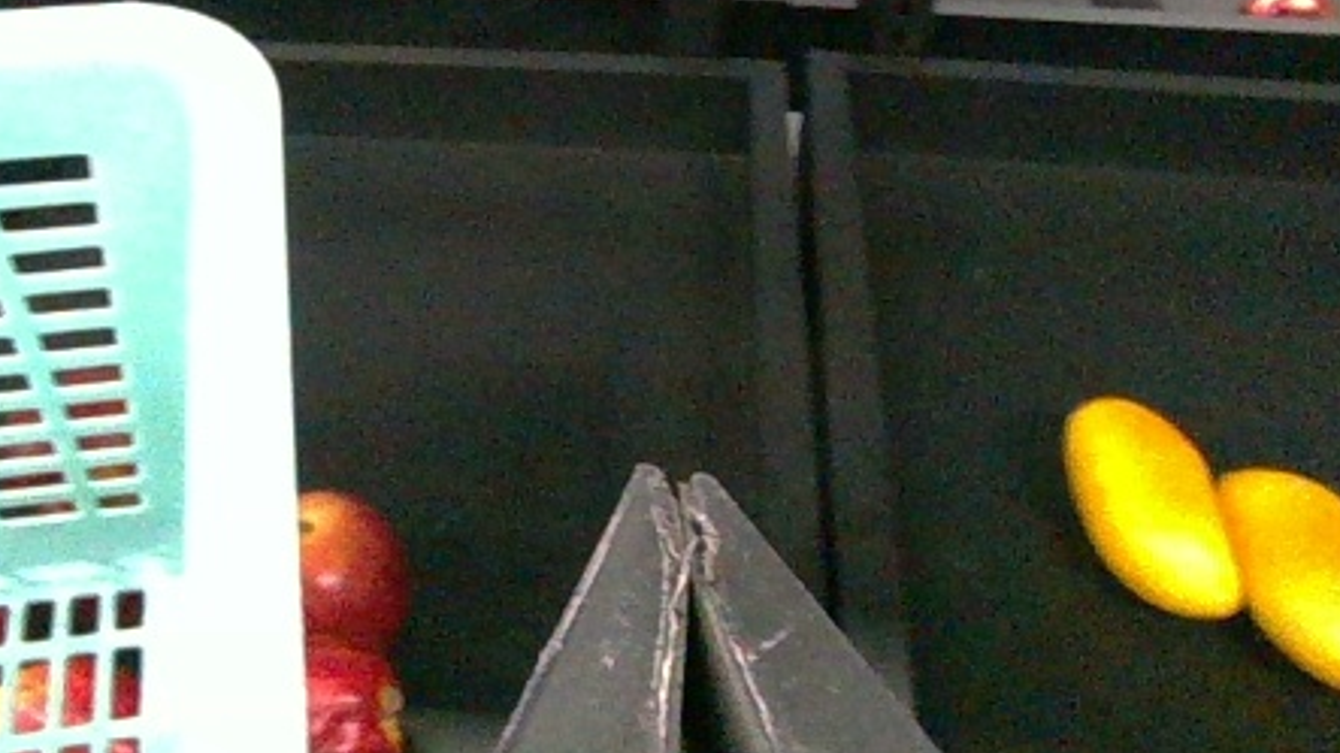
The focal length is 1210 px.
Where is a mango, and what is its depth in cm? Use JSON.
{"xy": [1138, 473], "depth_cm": 59.5}
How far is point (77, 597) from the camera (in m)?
0.39
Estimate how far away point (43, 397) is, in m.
0.34
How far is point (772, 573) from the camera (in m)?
0.08
